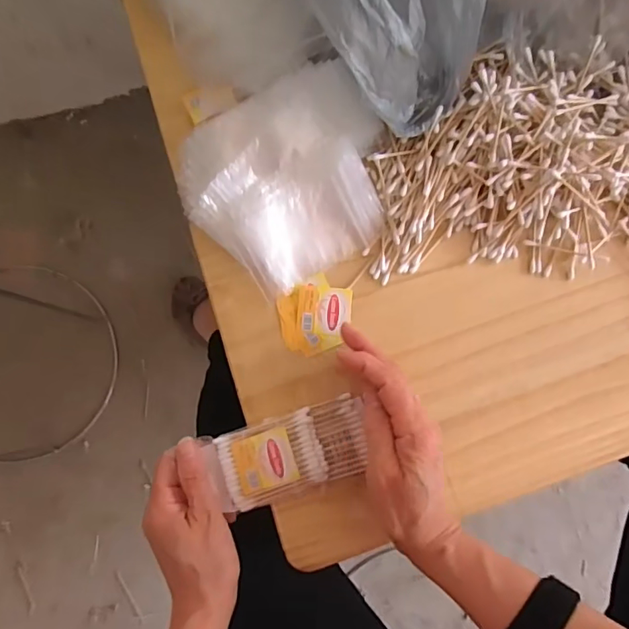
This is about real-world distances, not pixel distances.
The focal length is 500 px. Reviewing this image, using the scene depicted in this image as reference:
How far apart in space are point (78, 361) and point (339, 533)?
0.652 meters

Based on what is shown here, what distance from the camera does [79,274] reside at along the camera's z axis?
869 millimetres

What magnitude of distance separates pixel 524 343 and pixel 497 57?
0.244 m

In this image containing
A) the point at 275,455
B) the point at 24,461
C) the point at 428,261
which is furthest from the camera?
the point at 24,461

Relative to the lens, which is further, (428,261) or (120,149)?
(120,149)

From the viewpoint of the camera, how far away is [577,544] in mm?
845

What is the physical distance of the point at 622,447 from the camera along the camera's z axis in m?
0.395

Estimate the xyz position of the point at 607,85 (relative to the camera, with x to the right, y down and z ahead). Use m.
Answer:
(0.248, -0.194, 0.420)

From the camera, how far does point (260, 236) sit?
38.2 centimetres

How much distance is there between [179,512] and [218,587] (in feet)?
0.185

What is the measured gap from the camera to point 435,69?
386mm

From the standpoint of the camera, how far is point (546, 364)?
1.325ft

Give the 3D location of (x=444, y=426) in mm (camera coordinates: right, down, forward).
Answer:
(104, 89, 395)

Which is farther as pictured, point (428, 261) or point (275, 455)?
point (428, 261)

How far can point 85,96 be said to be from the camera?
898 millimetres

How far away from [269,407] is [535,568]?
692mm

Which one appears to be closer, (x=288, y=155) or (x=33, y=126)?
(x=288, y=155)

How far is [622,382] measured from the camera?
0.403 meters

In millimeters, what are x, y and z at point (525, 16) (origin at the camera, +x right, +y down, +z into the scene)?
(179, -252, 420)

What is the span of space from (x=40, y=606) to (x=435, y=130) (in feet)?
2.994

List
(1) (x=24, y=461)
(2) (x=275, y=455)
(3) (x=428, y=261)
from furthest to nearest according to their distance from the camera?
(1) (x=24, y=461), (3) (x=428, y=261), (2) (x=275, y=455)

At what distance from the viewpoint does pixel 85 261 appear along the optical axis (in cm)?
87.1

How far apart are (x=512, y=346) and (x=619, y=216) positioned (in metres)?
0.149
